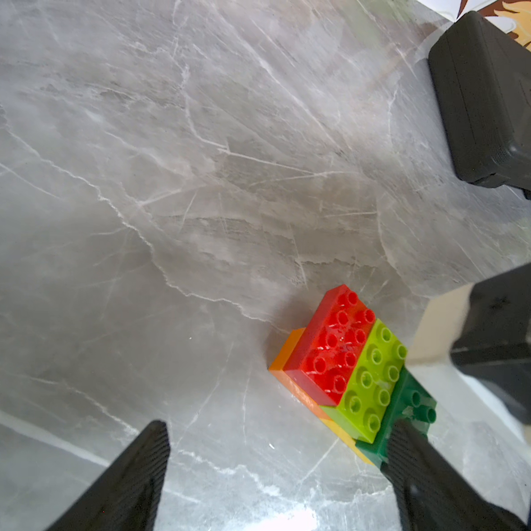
### What direction, left or right, puts the gripper in line with the rectangle at (344, 360)?
Right

### How far must I push the gripper forward so the fingertips line up with the rectangle at (344, 360)?
Approximately 7.4 cm

